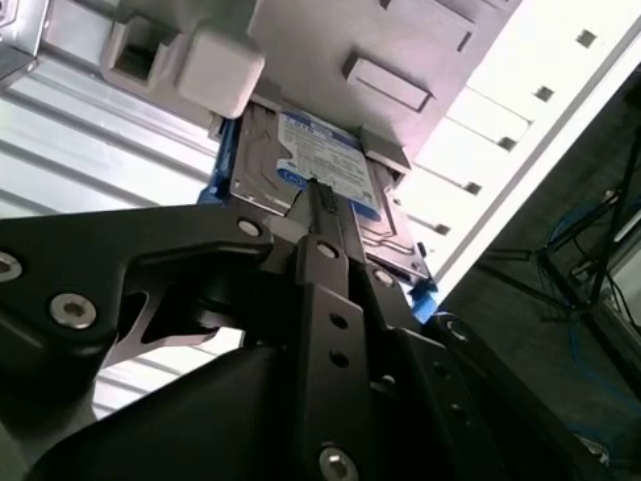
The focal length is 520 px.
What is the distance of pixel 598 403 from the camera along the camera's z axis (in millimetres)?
1762

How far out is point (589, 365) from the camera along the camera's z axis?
65.37 inches

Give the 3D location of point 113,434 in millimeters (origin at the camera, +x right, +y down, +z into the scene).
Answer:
(-26, 24, 63)

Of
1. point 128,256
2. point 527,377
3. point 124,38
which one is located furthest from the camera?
point 527,377

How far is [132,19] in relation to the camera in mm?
291

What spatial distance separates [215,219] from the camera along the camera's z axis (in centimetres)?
11.5

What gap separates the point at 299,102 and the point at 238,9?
6.7 cm

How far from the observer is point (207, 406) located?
0.074 metres

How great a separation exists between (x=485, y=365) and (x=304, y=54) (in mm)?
260

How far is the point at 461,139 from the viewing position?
14.76 inches

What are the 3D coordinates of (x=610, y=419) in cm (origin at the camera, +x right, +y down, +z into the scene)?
(98.0, 60.8, 181.4)

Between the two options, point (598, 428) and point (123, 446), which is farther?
point (598, 428)

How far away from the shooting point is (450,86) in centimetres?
34.5

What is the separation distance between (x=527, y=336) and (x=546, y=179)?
51.9cm

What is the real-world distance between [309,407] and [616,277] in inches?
57.10

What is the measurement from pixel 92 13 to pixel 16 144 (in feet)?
0.364

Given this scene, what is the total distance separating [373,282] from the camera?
0.129 m

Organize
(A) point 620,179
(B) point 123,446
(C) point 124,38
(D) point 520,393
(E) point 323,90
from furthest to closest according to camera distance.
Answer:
(A) point 620,179, (E) point 323,90, (C) point 124,38, (D) point 520,393, (B) point 123,446

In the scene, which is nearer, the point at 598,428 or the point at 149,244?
the point at 149,244

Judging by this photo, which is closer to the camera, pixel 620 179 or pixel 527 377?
pixel 620 179

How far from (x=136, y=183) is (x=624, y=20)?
34.1 centimetres

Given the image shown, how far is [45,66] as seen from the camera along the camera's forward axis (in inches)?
12.87

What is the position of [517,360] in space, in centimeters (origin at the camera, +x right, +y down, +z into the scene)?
(60.2, 36.7, 163.0)
